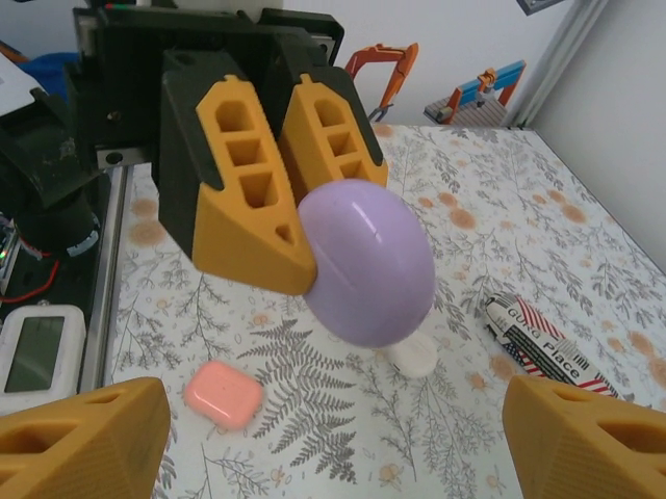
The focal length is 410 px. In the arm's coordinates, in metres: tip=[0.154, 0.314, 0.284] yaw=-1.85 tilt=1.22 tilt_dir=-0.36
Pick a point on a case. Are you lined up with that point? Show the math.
Case: at (369, 265)
Spot straight below the gripper: below the image
Gap right in the image ≈ 0.005 m
Gap up in the image ≈ 0.026 m
Image right, in the arm's axes = (cos(yaw), sin(yaw)) = (cos(-1.85), sin(-1.85)) = (-0.276, -0.961)
Image up, in the arm's axes = (-sin(yaw), cos(yaw)) = (0.961, -0.276)
Move = gap right × image right + gap up × image up = 0.005 × (-0.276, -0.961) + 0.026 × (0.961, -0.276) = (0.024, -0.012) m
New position = tip + move = (0.154, 0.314) + (0.024, -0.012) = (0.178, 0.302) m
Distance to move = √(0.024² + (-0.012)²) = 0.027 m
Lined up (within 0.02 m)? 0.027 ≥ 0.02, so no
